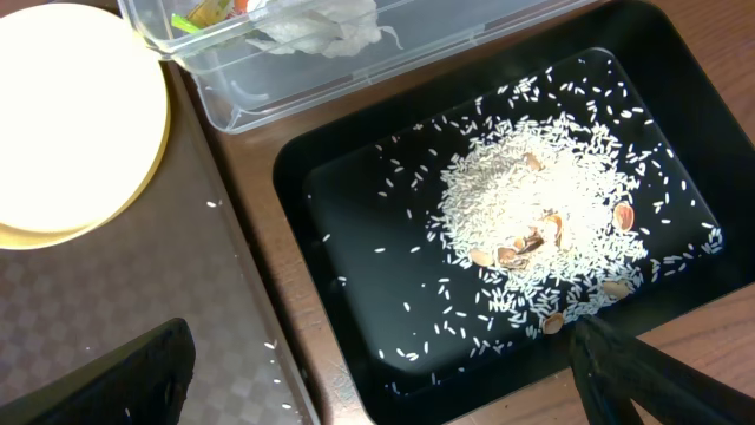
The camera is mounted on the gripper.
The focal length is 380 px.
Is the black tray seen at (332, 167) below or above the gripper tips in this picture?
above
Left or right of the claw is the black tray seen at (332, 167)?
left
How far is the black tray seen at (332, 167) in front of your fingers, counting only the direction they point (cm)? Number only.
19.1
